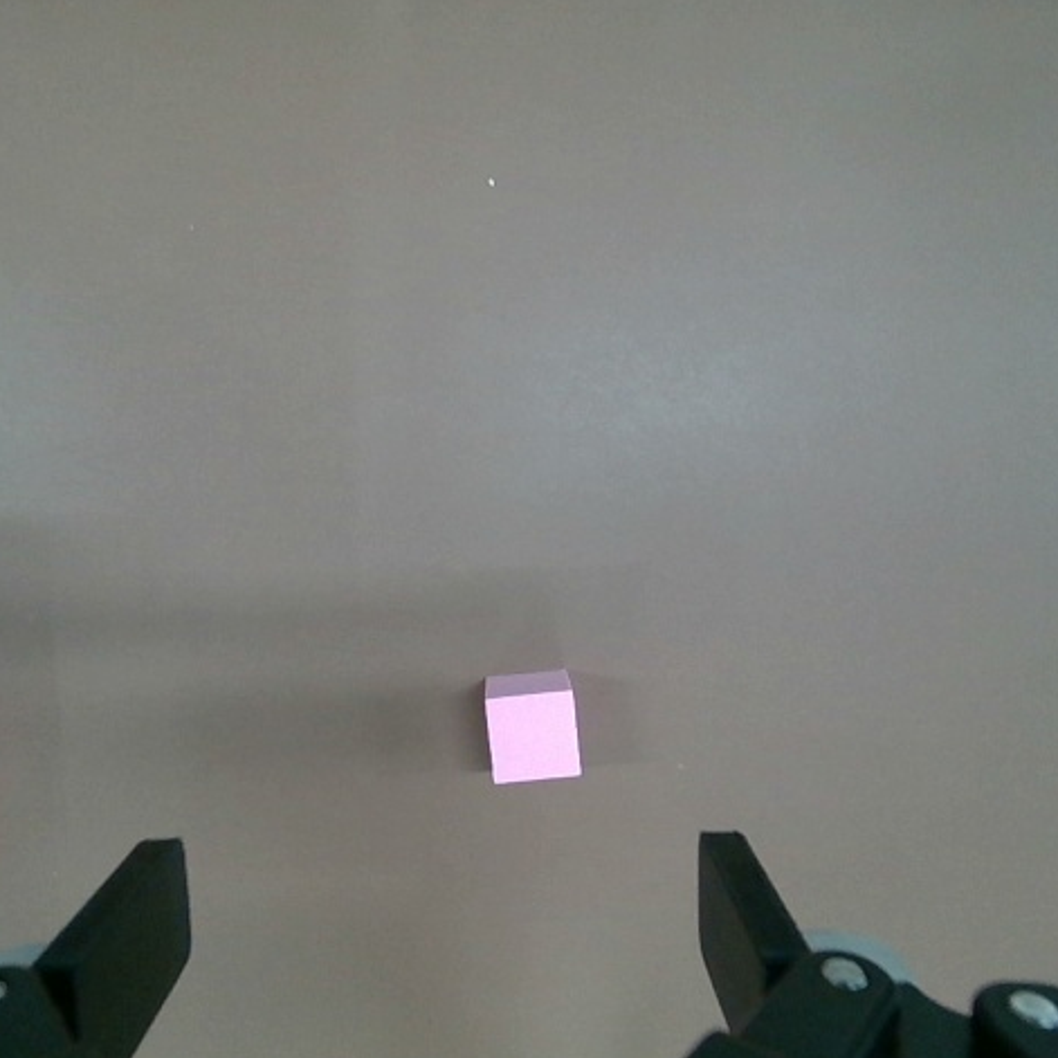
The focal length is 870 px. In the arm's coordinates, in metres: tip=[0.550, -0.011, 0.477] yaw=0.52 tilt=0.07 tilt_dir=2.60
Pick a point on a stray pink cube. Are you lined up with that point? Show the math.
Stray pink cube: pixel (533, 728)
Spot straight below the gripper: (503, 578)
Offset right in the picture: about 0.021 m
Offset up in the picture: about -0.097 m
Picture right, in the arm's axes = (cos(yaw), sin(yaw)) = (cos(0.52), sin(0.52)) = (0.868, 0.497)
Picture up, in the arm's axes = (-sin(yaw), cos(yaw)) = (-0.497, 0.868)
Move = offset right * picture right + offset up * picture up = 0.021 * (0.868, 0.497) + (-0.097) * (-0.497, 0.868) = (0.066, -0.074) m
Goal = tip + move = (0.550, -0.011) + (0.066, -0.074) = (0.616, -0.085) m
Length of the move = sqrt(0.066^2 + (-0.074)^2) = 0.099 m
Lined up (within 0.02 m)? 0.099 >= 0.02, so no
